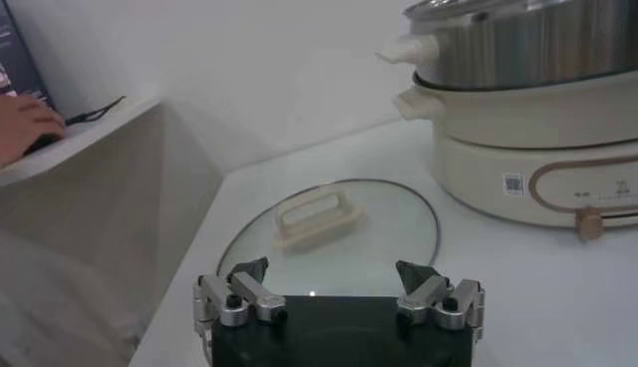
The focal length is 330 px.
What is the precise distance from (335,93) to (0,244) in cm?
93.6

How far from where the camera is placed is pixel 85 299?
931mm

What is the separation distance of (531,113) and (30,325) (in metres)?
1.357

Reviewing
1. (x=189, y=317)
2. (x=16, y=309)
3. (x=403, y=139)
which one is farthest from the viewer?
(x=16, y=309)

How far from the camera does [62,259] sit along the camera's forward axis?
33.96 inches

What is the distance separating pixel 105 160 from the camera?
73.3cm

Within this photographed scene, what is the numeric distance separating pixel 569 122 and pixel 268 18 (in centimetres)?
52.7

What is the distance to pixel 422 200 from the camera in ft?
1.403

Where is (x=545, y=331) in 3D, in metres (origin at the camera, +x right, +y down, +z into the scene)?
(0.170, 0.110, 0.244)

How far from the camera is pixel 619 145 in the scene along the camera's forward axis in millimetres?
254

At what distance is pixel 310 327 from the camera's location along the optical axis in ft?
0.465

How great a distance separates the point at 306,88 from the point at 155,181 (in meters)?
0.413

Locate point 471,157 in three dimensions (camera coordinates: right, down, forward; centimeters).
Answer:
(15.5, -2.9, 33.6)

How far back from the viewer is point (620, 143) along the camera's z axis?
0.253m

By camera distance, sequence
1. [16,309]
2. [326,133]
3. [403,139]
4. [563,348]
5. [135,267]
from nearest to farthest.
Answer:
1. [563,348]
2. [403,139]
3. [326,133]
4. [135,267]
5. [16,309]

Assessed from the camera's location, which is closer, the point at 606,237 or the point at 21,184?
the point at 606,237

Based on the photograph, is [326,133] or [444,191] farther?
[326,133]

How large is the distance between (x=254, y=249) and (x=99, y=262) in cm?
66.7

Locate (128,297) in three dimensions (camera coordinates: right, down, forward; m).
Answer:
(-0.549, 0.322, 0.928)

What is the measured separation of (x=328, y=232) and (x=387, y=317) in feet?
0.925

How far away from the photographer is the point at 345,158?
61.4 centimetres

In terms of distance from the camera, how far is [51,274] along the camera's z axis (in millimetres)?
886
